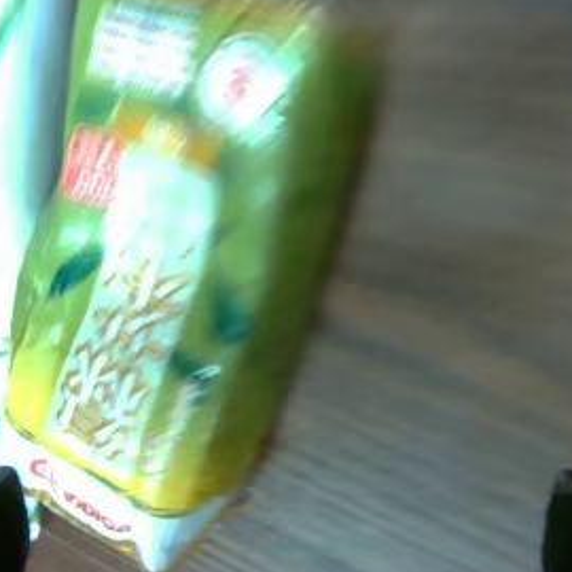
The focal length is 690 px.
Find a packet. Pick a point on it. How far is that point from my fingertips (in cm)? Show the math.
Where the fingertips would meet: pixel (280, 507), depth ~ 9.5 cm
Packet: pixel (225, 68), depth ~ 13.0 cm
Ahead = object depth - fingertip depth = 13.0 - 9.5 = 3.5 cm
Right of the fingertips ~ -1.0 cm
Down from the fingertips ~ -7.0 cm
Total distance = sqrt(ahead**2 + right**2 + down**2) = sqrt(3.5**2 + (-1.0)**2 + (-7.0)**2) = 7.9 cm
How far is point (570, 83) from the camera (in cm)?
14.5
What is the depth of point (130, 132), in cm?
13.6
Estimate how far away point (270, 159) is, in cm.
13.6
